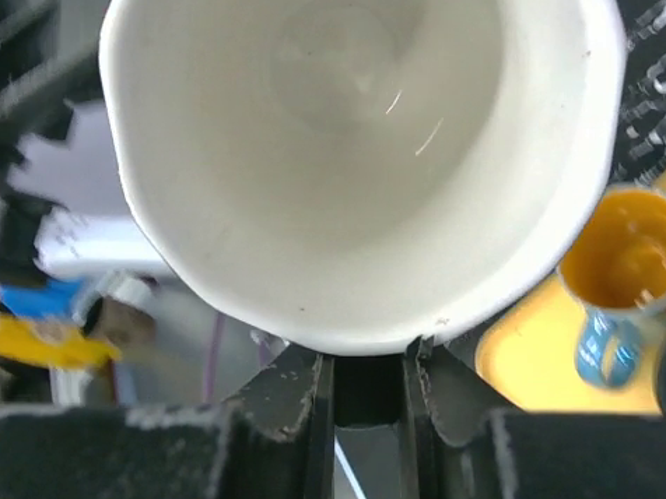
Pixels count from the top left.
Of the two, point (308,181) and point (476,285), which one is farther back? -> That's point (308,181).
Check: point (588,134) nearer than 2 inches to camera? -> no
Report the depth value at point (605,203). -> That's 13.4 inches.
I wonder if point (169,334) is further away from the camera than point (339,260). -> yes
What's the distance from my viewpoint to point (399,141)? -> Approximately 5.2 inches.
